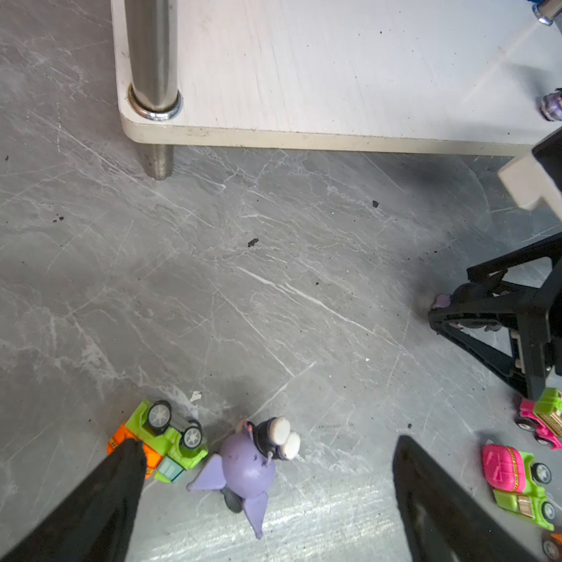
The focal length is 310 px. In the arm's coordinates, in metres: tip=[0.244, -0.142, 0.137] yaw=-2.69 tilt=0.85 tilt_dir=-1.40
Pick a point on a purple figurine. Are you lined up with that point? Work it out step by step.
Purple figurine: at (240, 469)
Where the gripper would land if it went straight down: (206, 424)
Error right in the picture ~ 0.015 m
Error up in the picture ~ -0.021 m
Picture right, in the arm's axes = (cos(yaw), sin(yaw)) = (cos(-2.69), sin(-2.69)) = (-0.900, -0.436)
Picture up, in the arm's axes = (-sin(yaw), cos(yaw)) = (0.436, -0.900)
Move = error right * picture right + error up * picture up = 0.015 * (-0.900, -0.436) + (-0.021) * (0.436, -0.900) = (-0.023, 0.012) m
Target = tip + move = (0.244, -0.142) + (-0.023, 0.012) = (0.221, -0.130) m
Length of the move = sqrt((-0.023)**2 + 0.012**2) = 0.026 m
Lined up (within 0.02 m)? 0.026 >= 0.02, so no
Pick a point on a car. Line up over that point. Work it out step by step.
Car: at (174, 446)
Where the gripper would land if it went straight down: (206, 424)
Error right in the picture ~ -0.020 m
Error up in the picture ~ -0.008 m
Picture right, in the arm's axes = (cos(yaw), sin(yaw)) = (cos(-2.69), sin(-2.69)) = (-0.900, -0.436)
Picture up, in the arm's axes = (-sin(yaw), cos(yaw)) = (0.436, -0.900)
Move = error right * picture right + error up * picture up = -0.020 * (-0.900, -0.436) + (-0.008) * (0.436, -0.900) = (0.015, 0.016) m
Target = tip + move = (0.244, -0.142) + (0.015, 0.016) = (0.259, -0.126) m
Length of the move = sqrt(0.015**2 + 0.016**2) = 0.022 m
Lined up before moving (within 0.02 m)? 0.022 >= 0.02, so no
